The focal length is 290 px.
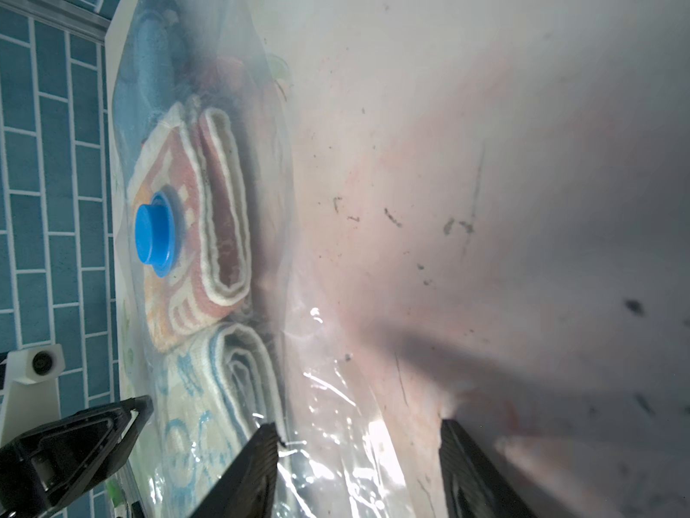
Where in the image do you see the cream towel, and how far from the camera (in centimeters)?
[201, 403], 17.9 centimeters

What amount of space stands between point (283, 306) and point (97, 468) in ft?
0.80

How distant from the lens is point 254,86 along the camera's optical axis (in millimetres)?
178

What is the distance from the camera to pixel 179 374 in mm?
197

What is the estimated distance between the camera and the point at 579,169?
70 mm

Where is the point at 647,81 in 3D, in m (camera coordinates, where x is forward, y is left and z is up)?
(0.062, -0.065, 0.035)

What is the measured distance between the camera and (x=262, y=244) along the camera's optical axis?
17.7cm

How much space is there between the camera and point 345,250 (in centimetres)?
12.6

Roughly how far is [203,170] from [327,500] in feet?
0.58

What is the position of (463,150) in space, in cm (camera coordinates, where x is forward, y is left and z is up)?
(9.0, -3.7, 3.1)

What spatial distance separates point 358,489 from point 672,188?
0.458 feet

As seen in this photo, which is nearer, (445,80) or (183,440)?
(445,80)

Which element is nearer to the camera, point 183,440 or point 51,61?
point 183,440

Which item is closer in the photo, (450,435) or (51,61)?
(450,435)

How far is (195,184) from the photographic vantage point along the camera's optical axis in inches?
6.73

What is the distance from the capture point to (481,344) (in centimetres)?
8.6

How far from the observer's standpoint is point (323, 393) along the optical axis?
0.455 ft

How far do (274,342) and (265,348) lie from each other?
1.1cm
